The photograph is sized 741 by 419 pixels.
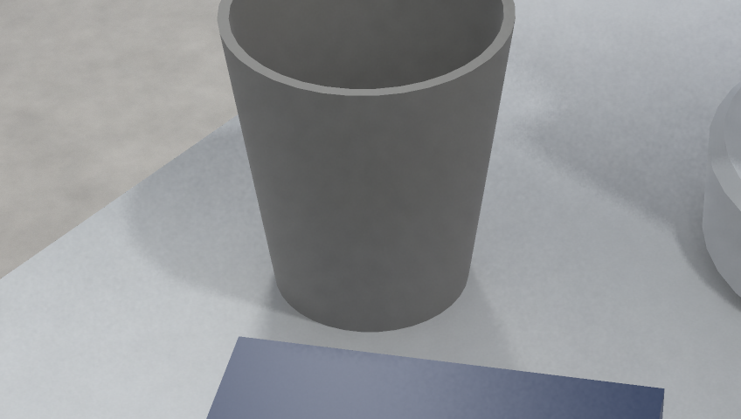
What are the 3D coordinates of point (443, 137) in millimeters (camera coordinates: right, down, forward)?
(18, -18, 643)

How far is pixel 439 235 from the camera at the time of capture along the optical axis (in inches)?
26.32

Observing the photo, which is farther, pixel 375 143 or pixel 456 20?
pixel 456 20

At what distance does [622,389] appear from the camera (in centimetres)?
59.5

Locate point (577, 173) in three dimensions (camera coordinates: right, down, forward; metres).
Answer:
(0.060, -0.011, 0.743)

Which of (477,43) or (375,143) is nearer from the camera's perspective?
(375,143)

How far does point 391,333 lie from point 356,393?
9.1 centimetres

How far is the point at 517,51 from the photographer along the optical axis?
79.4 cm

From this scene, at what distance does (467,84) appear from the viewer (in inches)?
25.05

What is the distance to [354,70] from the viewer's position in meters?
0.703

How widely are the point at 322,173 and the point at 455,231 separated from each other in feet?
0.151

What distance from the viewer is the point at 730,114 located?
0.704 m

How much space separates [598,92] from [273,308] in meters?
0.140

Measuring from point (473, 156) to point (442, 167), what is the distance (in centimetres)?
1.2

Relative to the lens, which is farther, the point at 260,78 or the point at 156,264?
the point at 156,264

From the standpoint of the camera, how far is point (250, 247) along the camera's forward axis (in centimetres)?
71.7

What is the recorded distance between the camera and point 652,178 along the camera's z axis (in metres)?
0.740

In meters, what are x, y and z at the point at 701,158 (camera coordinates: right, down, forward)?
(0.097, -0.015, 0.747)

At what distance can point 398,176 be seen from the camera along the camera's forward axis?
64.7cm

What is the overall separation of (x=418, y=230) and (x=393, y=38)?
2.49 inches

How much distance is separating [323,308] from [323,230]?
0.099ft
